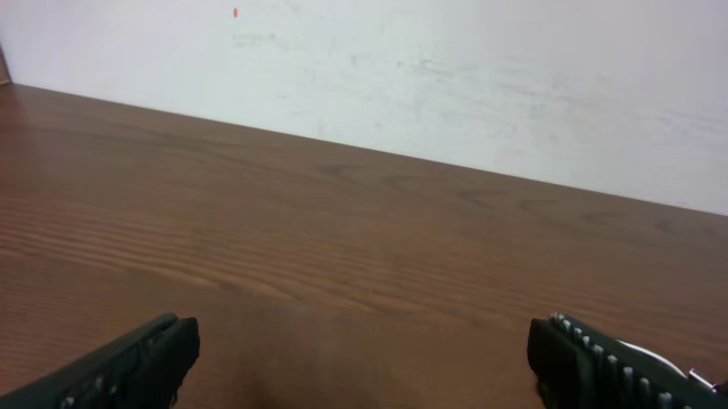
the point at (429,143)–the point at (555,86) distance (centimetres):
20.2
camera range to the pale wall located at (456,68) (centimetres):
53.6
estimated depth of the point at (99,323) (centimetres):
26.1
the point at (131,125) depth from viewpoint (centimetres):
52.2
estimated depth of the point at (429,143) (centimetres):
59.7
